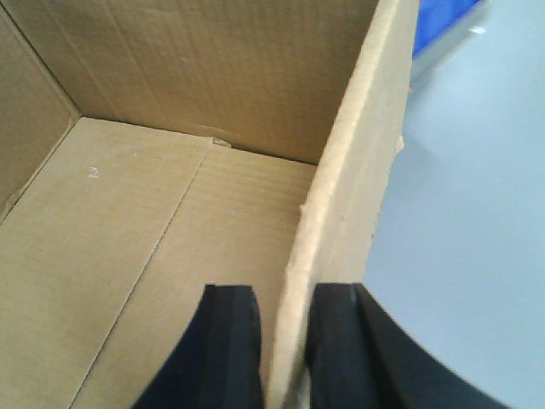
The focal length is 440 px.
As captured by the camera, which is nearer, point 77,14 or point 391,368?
point 391,368

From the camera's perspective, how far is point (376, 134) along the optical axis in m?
0.158

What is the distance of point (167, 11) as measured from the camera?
0.858ft

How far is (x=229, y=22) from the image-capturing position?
0.255 meters

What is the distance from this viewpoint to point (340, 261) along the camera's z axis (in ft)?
0.465

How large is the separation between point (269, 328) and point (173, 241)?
3.72 inches

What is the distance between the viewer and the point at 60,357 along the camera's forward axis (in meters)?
0.294

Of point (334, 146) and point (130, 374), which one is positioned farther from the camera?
point (130, 374)

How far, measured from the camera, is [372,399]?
75 millimetres

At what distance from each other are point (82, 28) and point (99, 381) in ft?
0.766

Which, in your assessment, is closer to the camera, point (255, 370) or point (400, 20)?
point (255, 370)

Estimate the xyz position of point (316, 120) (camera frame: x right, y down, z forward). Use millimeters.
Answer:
(31, -59, 308)

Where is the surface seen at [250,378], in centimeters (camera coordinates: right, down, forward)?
(-0.4, 3.0, 7.7)

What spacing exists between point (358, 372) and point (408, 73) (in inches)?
7.53

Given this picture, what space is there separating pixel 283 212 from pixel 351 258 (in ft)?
0.552

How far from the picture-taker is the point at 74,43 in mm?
322

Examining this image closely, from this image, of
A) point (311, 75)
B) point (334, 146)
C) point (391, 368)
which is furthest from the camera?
point (311, 75)

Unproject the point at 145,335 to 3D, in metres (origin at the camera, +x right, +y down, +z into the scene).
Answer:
(-0.082, 0.085, 0.292)

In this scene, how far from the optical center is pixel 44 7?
0.302 meters

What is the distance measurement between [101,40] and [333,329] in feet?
0.950

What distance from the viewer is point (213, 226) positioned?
0.330 m

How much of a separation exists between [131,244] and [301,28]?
0.195 metres

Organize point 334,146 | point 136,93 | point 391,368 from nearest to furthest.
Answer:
point 391,368 < point 334,146 < point 136,93
